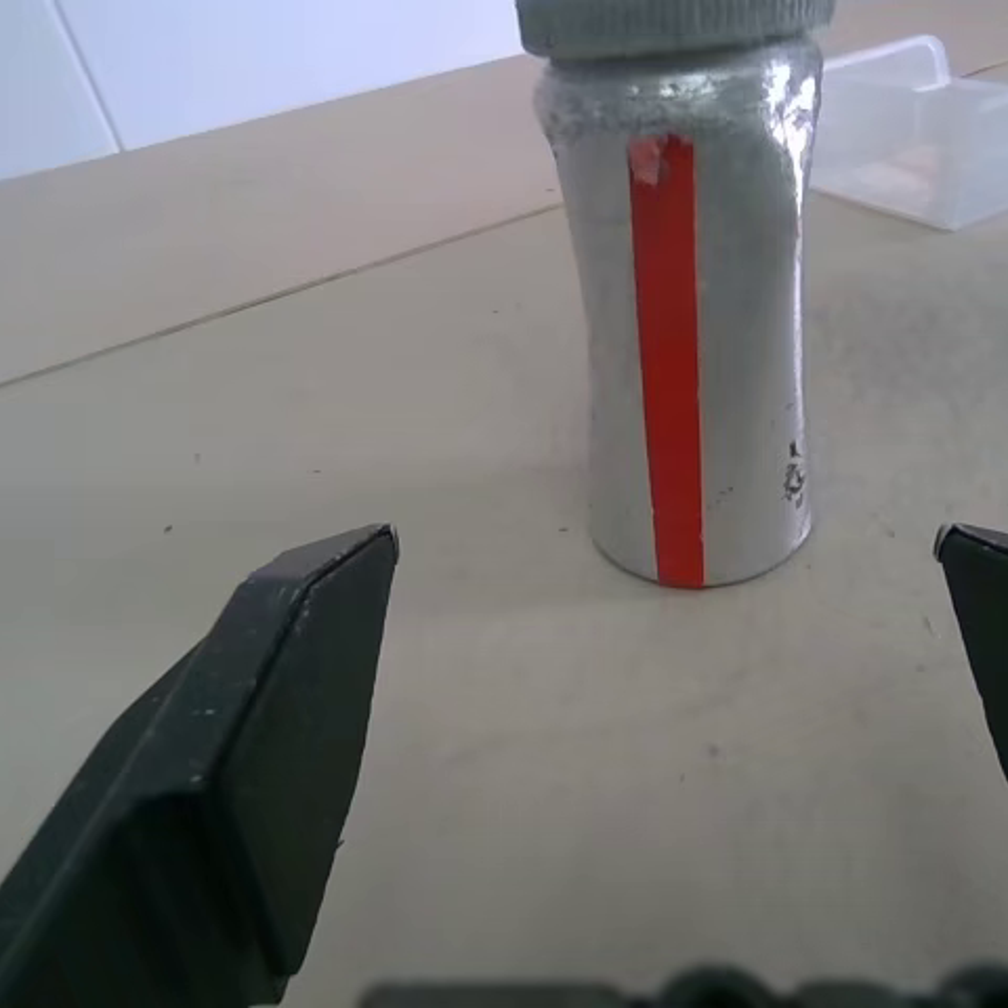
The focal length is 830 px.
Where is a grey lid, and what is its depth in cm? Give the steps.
Position in the image: (561, 30)
Edge pixels: (521, 29), (811, 29)
Span in pixels = 811 - 521 = 290 px
Real span: about 4.2 cm
Distance = focal length * real span / span in pixels = 830 * 4.2 / 290 = 12.0 cm
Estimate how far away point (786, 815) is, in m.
0.123
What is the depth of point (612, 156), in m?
0.121
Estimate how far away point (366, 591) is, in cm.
9.1
